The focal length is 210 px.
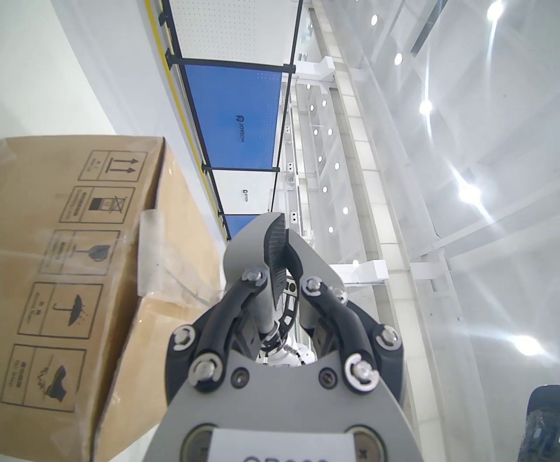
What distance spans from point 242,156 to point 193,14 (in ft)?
5.05

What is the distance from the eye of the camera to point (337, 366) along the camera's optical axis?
61 millimetres

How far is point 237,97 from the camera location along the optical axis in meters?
2.19

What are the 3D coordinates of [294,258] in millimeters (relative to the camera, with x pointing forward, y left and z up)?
(110, -5, -14)

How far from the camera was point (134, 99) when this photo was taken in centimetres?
137.5

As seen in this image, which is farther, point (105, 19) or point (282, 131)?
point (282, 131)

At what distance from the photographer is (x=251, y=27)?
65.05 inches

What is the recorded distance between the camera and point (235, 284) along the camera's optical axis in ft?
0.29

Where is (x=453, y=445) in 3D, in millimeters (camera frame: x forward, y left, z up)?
(3103, -2880, -3678)

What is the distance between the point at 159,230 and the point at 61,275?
65 mm

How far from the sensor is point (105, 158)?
16.8cm

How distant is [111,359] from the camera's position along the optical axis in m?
0.12

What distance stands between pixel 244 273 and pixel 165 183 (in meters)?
0.14

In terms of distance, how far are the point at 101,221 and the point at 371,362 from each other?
0.18 m

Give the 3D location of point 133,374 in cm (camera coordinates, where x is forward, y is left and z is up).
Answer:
(13.8, 10.6, -10.0)

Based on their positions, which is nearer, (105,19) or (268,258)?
(268,258)

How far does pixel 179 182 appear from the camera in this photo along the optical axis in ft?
0.72

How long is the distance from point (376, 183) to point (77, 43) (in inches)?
192.26

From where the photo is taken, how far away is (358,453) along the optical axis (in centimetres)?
4.6

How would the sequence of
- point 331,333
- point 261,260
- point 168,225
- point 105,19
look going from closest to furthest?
1. point 331,333
2. point 261,260
3. point 168,225
4. point 105,19

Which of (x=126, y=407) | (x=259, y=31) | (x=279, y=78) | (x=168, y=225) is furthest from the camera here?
(x=279, y=78)

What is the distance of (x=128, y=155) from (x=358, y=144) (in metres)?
5.42

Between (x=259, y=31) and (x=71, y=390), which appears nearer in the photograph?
(x=71, y=390)
